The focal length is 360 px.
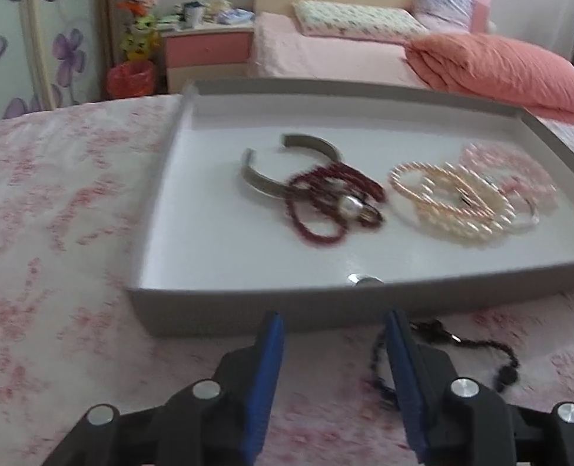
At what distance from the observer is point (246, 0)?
5.784 feet

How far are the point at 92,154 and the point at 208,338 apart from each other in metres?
0.188

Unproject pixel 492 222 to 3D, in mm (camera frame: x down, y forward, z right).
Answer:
(-7, 206, 131)

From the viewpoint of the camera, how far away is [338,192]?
207 millimetres

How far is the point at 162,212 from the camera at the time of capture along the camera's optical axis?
19.0 cm

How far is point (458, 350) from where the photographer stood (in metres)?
0.149

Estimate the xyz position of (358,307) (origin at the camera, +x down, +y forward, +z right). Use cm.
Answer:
(3.0, 14.2, 2.8)

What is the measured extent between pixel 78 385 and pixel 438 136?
0.316 m

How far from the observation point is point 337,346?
152 mm

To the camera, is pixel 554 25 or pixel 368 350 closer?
pixel 368 350

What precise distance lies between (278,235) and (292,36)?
1568 millimetres

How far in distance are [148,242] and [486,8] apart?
8.363 ft

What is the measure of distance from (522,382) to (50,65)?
1.681 metres

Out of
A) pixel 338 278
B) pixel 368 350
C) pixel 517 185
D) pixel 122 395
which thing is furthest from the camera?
pixel 517 185

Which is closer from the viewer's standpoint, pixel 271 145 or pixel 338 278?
pixel 338 278

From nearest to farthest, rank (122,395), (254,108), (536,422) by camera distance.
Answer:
(536,422) < (122,395) < (254,108)

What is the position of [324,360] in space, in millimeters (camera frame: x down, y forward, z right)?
(54, 146, 15)

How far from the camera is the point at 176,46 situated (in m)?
1.590

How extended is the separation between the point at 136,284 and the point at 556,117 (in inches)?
56.81

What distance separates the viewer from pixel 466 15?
1.716m

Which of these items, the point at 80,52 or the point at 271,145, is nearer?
the point at 271,145

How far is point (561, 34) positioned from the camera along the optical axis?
77.24 inches

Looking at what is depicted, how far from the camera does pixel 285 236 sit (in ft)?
0.642
